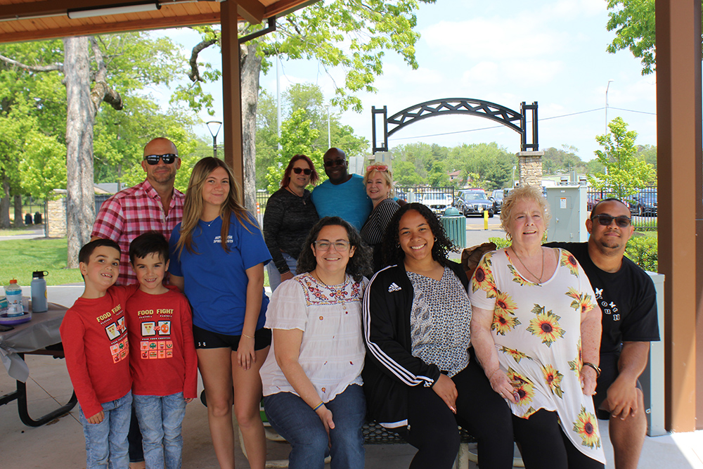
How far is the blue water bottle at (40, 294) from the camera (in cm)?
341.8
